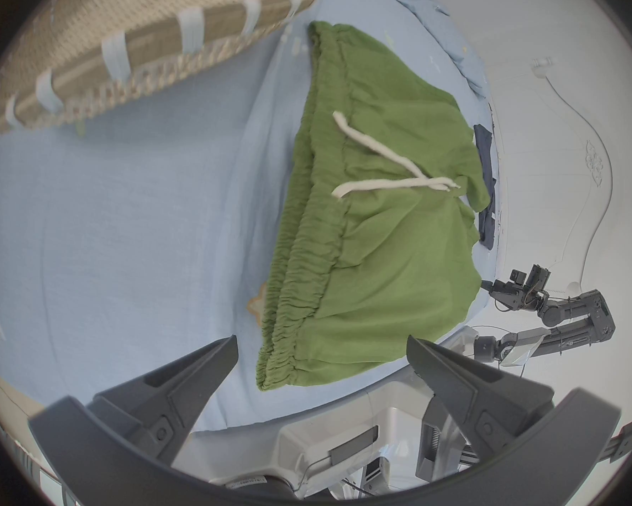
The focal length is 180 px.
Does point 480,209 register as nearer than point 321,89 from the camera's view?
No

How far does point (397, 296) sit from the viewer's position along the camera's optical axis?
158 millimetres

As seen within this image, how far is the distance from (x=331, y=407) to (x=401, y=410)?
0.121 meters

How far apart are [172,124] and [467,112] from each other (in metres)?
0.714

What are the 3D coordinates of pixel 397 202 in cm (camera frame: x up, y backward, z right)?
(4.3, -14.7, 7.0)

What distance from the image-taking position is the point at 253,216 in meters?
0.127

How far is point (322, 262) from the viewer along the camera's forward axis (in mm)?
117

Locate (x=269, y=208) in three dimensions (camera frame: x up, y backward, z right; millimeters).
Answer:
(33, -133, -34)

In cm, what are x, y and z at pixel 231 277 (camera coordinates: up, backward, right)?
(-1.7, -12.1, -5.8)

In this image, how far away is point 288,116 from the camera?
12.8 cm

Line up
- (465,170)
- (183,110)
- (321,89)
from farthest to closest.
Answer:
(465,170), (321,89), (183,110)

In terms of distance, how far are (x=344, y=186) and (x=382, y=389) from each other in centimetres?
28.6

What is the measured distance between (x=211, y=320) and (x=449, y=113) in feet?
1.117

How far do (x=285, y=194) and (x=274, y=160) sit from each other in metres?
0.028

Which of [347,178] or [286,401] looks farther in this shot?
[286,401]

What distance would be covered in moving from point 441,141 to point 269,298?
24.7 centimetres

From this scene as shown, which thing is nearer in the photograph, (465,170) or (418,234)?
(418,234)

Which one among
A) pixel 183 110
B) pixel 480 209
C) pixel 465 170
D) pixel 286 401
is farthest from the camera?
pixel 480 209

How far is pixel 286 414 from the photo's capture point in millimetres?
157

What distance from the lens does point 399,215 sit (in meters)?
0.146

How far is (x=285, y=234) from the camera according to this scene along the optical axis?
0.390ft

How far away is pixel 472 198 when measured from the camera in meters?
0.329

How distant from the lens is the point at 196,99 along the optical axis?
9.1 centimetres
